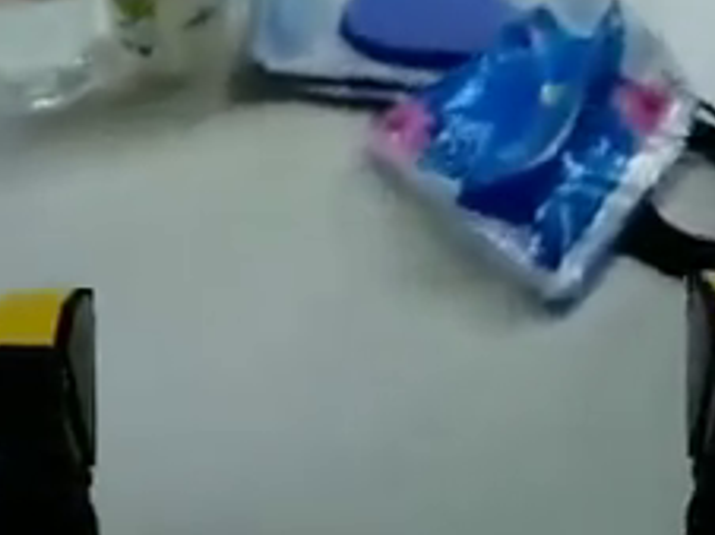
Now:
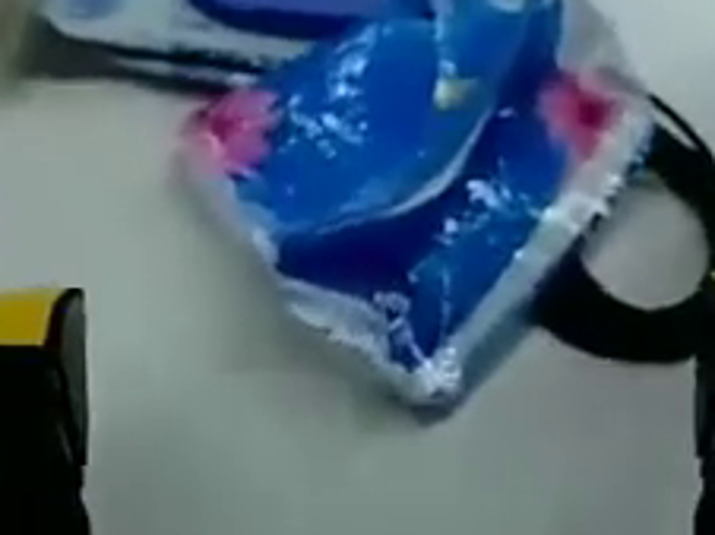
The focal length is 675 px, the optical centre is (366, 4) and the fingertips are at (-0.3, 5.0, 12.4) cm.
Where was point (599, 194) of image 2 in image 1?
[662, 161]
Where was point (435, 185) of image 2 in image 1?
[549, 152]
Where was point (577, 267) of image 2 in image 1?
[651, 211]
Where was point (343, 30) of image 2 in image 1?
[465, 60]
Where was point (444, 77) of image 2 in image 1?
[547, 82]
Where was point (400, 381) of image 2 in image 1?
[540, 282]
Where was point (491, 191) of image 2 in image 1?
[580, 163]
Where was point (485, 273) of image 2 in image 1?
[585, 216]
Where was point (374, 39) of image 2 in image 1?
[489, 63]
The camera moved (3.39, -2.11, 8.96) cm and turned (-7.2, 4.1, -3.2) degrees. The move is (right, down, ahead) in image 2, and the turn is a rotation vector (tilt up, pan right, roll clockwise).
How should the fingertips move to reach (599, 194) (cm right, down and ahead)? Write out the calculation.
Match in image 1: (662, 161)
Lens distortion: noticeable, but triangulation still works here
With the camera's turn undone = (662, 161) rotated by (7.2, -4.1, 3.2) degrees = (594, 85)
Disparity in y = 85 - 194 = -109 px
Pixels from centre = 85 - 4 = 81 px
Depth = (focal length * move down - pixels from centre * move ahead) / disparity = (675 * (-2.11) - 81 * 8.96) / (-109) = (-1424.25 - 725.76) / (-109) = -2150.01 / (-109) = 19.7 cm
Right of the camera ≈ 7.3 cm
Down from the camera ≈ 6.0 cm
From the fingertips = (right, down, depth) - fingertips = (7.3, 6.0, 19.7) - (-0.3, 5.0, 12.4) = (7.6, 1.0, 7.3) cm
Between the fingers? no
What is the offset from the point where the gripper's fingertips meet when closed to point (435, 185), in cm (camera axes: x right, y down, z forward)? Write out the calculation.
Match in image 1: (549, 152)
Lens distortion: small
With the camera's turn undone = (549, 152) rotated by (7.2, -4.1, 3.2) degrees = (489, 72)
Disparity in y = 72 - 185 = -113 px
Pixels from centre = 72 - 4 = 68 px
Depth = (focal length * move down - pixels from centre * move ahead) / disparity = (675 * (-2.11) - 68 * 8.96) / (-113) = (-1424.25 - 609.28) / (-113) = -2033.53 / (-113) = 18.0 cm
Right of the camera = (x - centre x) * depth / focal length = (435 - 366) * 18.0 / 675 = 1.8 cm
Down from the camera = (y - centre y) * depth / focal length = (185 - 4) * 18.0 / 675 = 4.8 cm
From the fingertips = (right, down, depth) - fingertips = (1.8, 4.8, 18.0) - (-0.3, 5.0, 12.4) = (2.1, -0.2, 5.6) cm
Between the fingers? no
